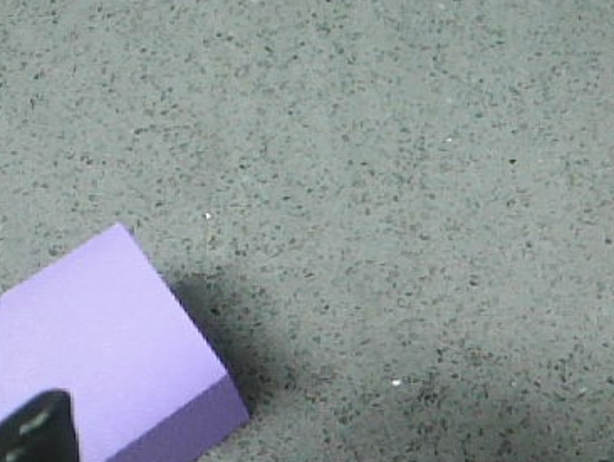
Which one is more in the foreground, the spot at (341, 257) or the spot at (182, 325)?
It's the spot at (182, 325).
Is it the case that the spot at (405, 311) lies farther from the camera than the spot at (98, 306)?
Yes.
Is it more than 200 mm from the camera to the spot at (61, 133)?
Yes.
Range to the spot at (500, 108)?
The depth is 337 mm.
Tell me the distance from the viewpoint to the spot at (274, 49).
About 353 mm from the camera.
